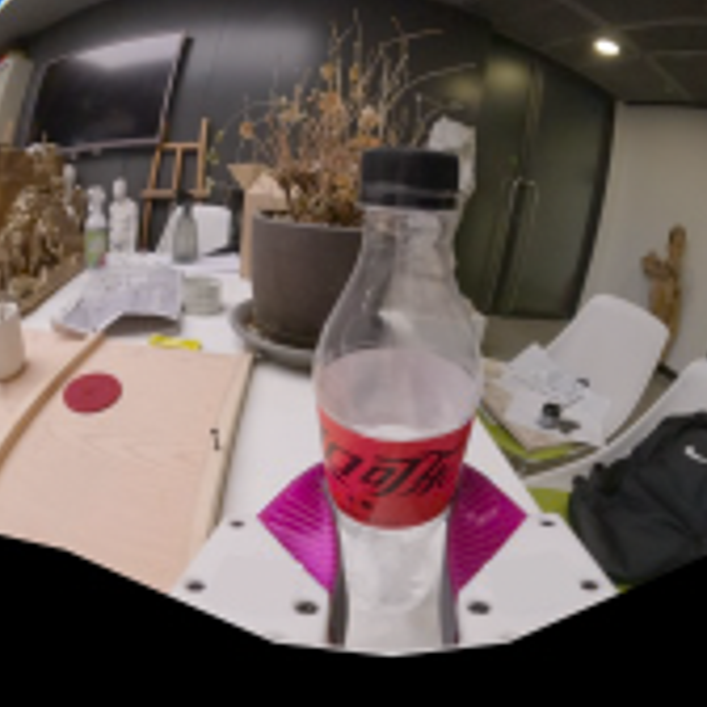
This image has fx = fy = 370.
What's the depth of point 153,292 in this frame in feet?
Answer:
Roughly 2.2ft.
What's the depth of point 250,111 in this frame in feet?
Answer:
Roughly 6.6ft.
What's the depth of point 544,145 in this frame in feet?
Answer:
Roughly 8.6ft.
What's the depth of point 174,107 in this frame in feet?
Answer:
Roughly 6.2ft.
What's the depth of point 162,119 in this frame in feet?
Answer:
Roughly 6.0ft.
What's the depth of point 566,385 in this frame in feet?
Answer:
Roughly 3.5ft.
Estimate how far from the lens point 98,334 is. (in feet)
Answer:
Roughly 1.6ft from the viewpoint.
